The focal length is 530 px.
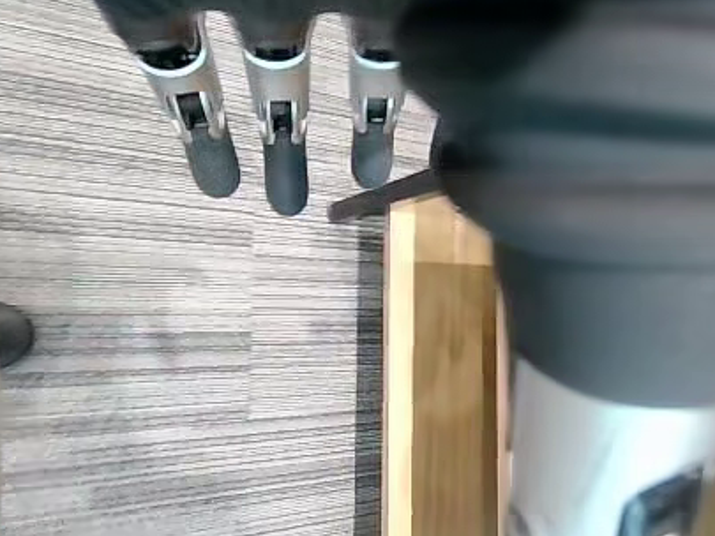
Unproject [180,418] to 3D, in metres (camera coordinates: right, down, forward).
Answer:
(-0.190, 0.162, 0.557)

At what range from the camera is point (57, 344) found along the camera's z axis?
1.631 ft

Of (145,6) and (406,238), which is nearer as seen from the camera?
(145,6)

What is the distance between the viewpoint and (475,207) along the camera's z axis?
68 mm

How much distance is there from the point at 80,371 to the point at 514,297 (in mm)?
534

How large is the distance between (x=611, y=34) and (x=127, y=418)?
57.1cm

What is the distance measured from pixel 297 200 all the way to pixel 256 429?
1.539 ft

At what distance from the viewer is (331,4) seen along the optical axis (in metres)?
0.079

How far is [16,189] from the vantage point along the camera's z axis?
0.482m

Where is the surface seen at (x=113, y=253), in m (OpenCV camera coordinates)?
(-0.249, -0.016, 0.527)

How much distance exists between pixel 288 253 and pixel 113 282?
19.9 cm

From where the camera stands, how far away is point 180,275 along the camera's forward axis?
0.562 m

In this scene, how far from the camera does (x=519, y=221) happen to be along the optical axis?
2.51 inches

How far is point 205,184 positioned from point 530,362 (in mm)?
129

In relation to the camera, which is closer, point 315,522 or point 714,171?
point 714,171

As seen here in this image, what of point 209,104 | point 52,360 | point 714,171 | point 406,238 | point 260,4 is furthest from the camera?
point 406,238

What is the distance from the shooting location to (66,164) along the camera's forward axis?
50.6 cm

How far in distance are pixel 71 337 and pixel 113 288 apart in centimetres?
6.2

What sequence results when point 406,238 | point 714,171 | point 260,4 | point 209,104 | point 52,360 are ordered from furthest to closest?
point 406,238
point 52,360
point 209,104
point 260,4
point 714,171

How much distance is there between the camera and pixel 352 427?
66.7cm

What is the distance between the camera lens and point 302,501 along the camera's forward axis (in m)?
0.628

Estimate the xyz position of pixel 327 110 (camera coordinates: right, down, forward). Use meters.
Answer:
(-0.038, -0.197, 0.664)
